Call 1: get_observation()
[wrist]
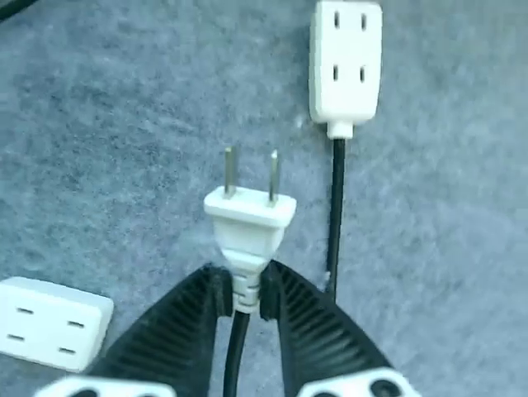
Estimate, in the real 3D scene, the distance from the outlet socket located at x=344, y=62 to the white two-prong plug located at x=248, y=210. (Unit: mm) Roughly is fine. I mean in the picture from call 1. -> ~91 millimeters
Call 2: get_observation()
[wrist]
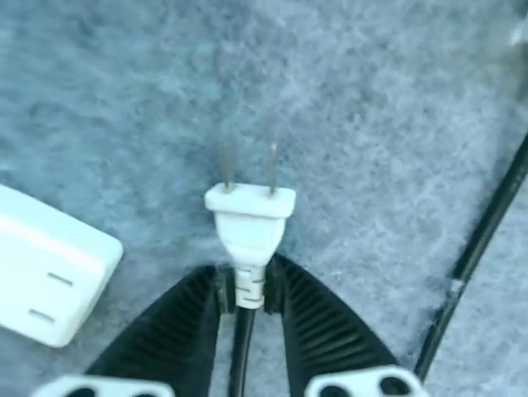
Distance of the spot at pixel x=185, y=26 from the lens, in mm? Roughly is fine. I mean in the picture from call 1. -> ~176 millimeters
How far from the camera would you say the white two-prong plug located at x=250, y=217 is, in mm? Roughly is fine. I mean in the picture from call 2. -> ~100 millimeters
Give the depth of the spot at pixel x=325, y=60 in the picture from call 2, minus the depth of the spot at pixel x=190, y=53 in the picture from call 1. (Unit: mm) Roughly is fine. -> -75 millimeters
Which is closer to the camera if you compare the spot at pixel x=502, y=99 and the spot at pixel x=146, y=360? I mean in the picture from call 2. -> the spot at pixel x=146, y=360
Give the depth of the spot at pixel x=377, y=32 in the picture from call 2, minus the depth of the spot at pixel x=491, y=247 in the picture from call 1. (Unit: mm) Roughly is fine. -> -87 millimeters
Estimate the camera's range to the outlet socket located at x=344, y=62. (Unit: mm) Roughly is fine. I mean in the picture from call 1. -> ~158 millimeters
